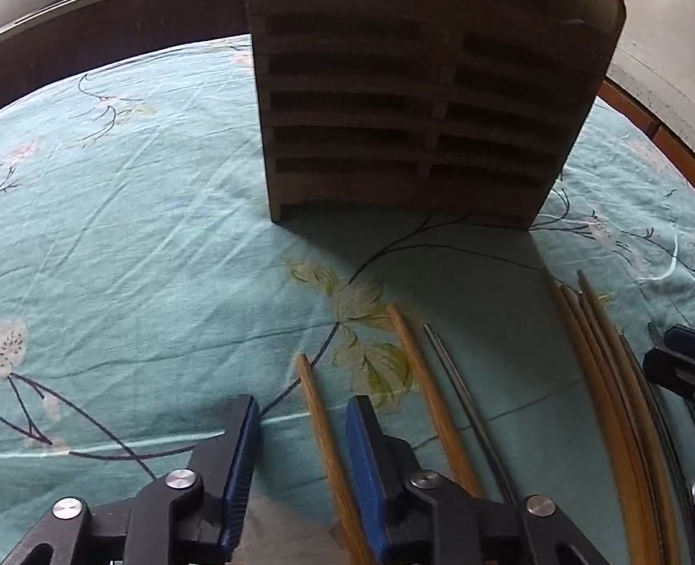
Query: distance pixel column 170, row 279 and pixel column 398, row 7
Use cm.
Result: The distance is about 16.1 cm.
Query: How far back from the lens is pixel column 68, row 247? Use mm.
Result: Roughly 190 mm from the viewpoint.
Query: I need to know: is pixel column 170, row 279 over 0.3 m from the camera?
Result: No.
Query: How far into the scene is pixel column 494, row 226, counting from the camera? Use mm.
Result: I'd say 220 mm.
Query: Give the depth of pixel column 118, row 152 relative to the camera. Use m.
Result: Approximately 0.245 m.
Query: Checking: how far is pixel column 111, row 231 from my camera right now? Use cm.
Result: The depth is 20.1 cm.
